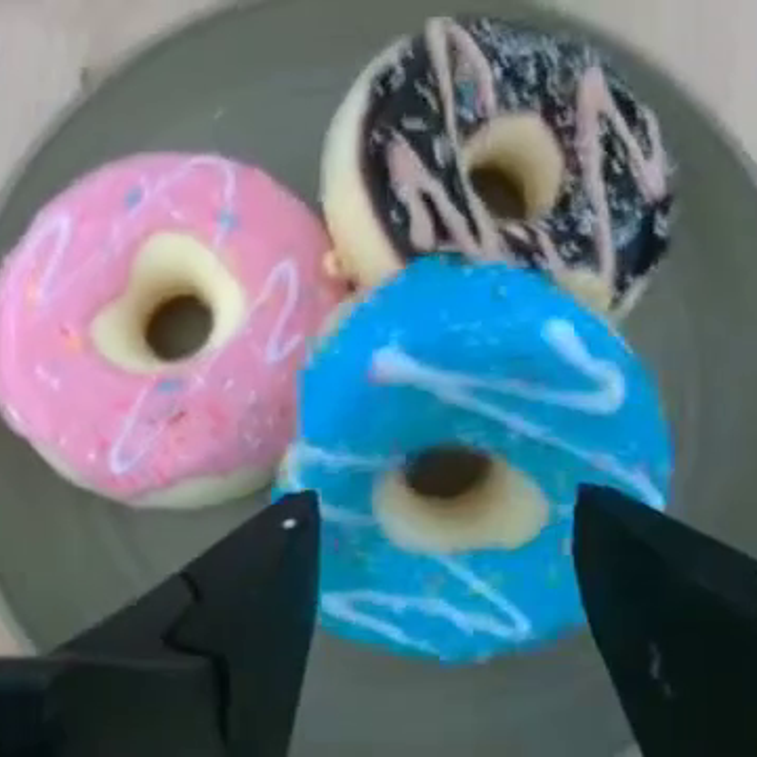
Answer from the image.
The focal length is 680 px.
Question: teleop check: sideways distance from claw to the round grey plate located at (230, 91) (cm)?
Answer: 5.0 centimeters left

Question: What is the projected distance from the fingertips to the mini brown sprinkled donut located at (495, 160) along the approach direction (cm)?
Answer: ~6.2 centimeters

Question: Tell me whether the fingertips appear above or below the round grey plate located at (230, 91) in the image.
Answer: below

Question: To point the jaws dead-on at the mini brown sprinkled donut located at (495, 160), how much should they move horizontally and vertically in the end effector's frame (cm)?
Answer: 1.6 centimeters right / 5.1 centimeters up

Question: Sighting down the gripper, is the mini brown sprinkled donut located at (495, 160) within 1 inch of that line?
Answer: nope

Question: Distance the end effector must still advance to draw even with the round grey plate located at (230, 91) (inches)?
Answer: ~4.0 inches

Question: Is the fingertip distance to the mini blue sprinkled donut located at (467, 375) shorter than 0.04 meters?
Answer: yep

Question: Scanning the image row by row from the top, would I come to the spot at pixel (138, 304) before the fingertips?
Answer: yep

